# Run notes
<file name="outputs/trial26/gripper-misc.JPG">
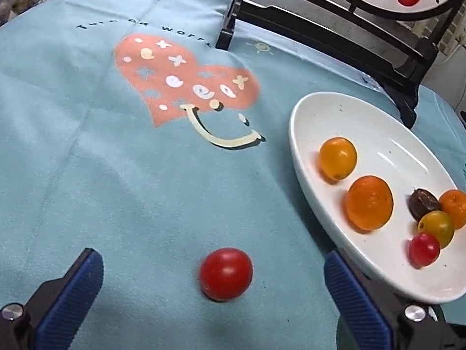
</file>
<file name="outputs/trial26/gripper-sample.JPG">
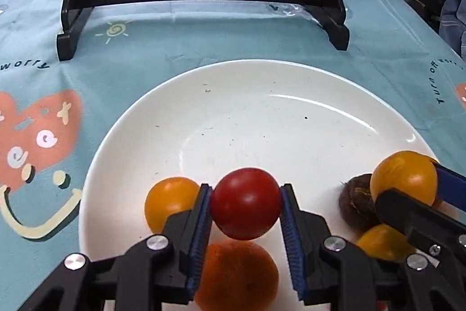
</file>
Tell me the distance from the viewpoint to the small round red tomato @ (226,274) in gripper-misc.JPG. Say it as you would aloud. fifteen centimetres
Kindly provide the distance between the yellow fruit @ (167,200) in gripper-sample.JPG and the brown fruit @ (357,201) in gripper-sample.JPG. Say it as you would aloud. twelve centimetres
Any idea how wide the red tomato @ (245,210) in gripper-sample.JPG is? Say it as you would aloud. three centimetres
